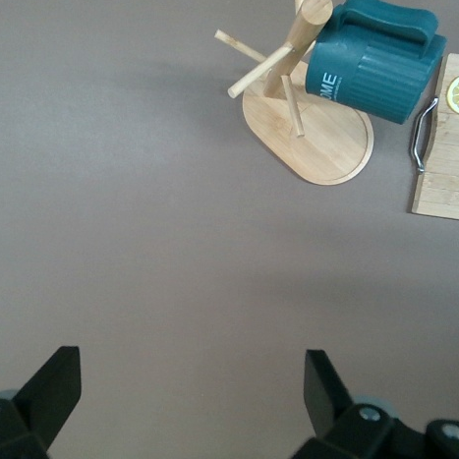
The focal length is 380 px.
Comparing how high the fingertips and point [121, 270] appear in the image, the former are lower.
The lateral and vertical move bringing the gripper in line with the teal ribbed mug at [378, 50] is 144 mm right and 194 mm up.
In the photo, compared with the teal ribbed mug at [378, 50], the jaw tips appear lower.
